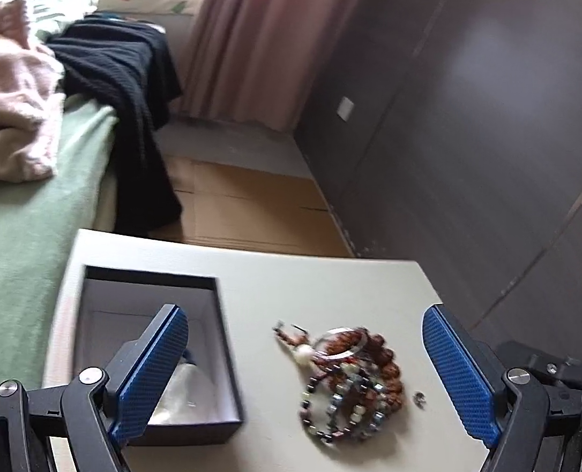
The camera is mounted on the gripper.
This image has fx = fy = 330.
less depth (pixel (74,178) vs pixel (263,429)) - pixel (263,429)
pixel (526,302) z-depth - 57.2 cm
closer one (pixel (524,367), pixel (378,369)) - pixel (524,367)
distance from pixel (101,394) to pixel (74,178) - 38.9 cm
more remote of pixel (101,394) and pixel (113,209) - pixel (113,209)
